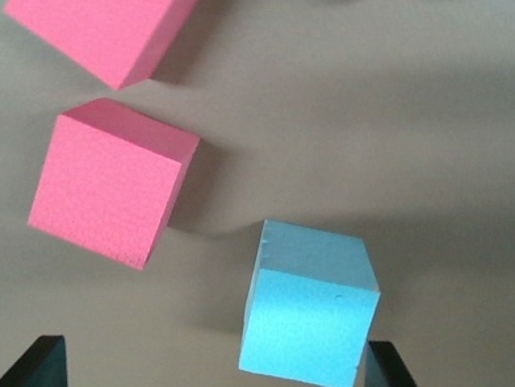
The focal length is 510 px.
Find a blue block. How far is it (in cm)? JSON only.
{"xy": [313, 299], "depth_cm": 24.3}
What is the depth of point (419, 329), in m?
0.314
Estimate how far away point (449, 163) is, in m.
0.284
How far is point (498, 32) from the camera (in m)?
0.263
